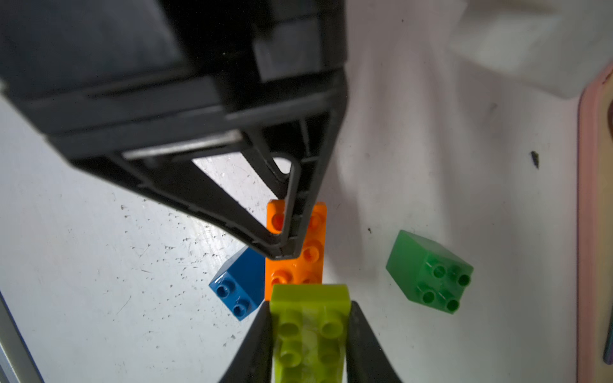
the blue brick at (238,285) range from camera - 13.9 centimeters
the lime green lego brick at (310,331) range from camera - 8.4 centimeters
the spot at pixel (555,324) range from camera - 18.4 centimeters
